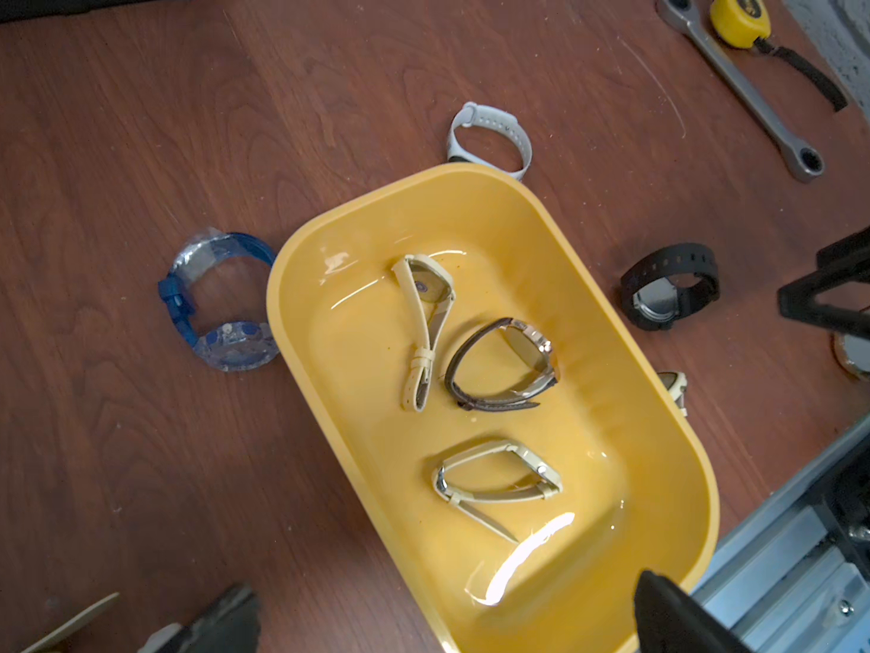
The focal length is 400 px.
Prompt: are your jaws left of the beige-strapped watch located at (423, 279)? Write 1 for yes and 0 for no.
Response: 0

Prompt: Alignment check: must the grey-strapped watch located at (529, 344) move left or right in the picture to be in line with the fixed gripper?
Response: left

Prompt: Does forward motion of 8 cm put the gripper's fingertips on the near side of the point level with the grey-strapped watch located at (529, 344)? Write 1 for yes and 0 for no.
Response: 1

